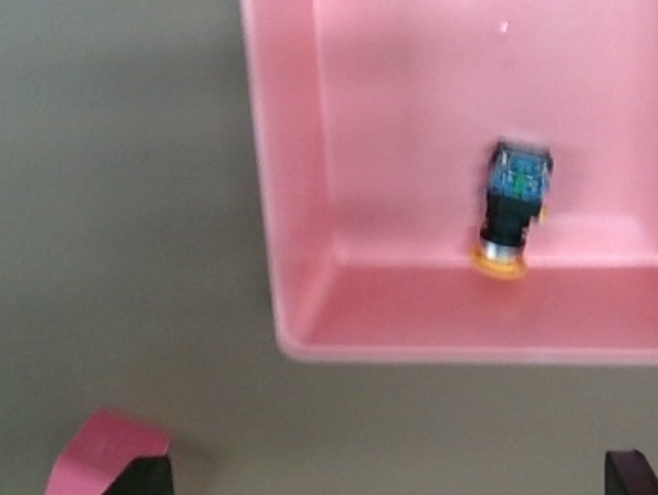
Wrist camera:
### what depth is point [319, 4] at
about 17.0 inches

### Does the tray @ [492, 25] sit beyond the 7 inches mark from the camera? (yes/no)
yes

### In this picture, how far from the camera is the button @ [514, 205]?
about 16.6 inches

### What depth does the camera see point [304, 139] at?
about 16.9 inches

### Need depth of point [520, 78] from the camera.
about 16.6 inches

